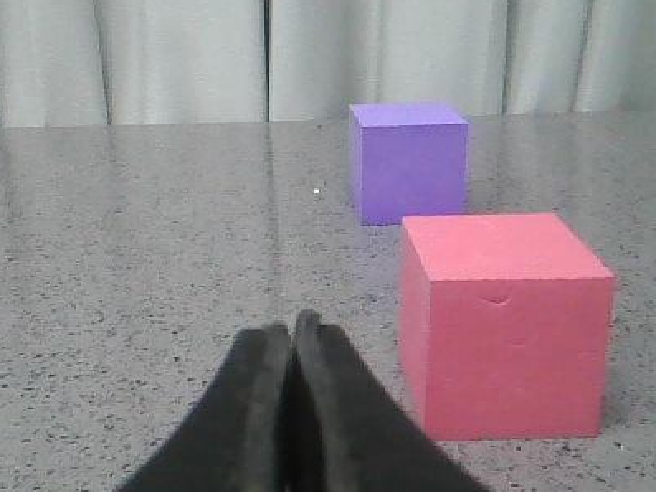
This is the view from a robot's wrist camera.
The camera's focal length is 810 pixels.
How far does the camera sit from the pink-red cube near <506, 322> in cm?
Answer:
~26.4 cm
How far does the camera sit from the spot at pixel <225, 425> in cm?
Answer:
~8.9 cm
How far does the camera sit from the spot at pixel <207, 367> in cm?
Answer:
~32.5 cm
